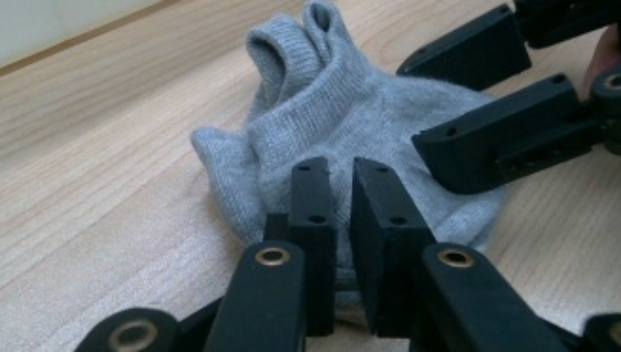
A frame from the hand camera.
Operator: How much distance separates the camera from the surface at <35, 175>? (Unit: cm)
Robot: 12 cm.
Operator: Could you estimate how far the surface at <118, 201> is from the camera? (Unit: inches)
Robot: 5 in.
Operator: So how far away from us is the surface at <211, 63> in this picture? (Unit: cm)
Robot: 16 cm.
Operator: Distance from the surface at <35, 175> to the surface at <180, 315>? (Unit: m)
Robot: 0.06 m.
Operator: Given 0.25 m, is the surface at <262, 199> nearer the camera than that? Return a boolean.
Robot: True
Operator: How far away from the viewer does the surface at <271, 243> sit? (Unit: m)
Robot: 0.07 m.
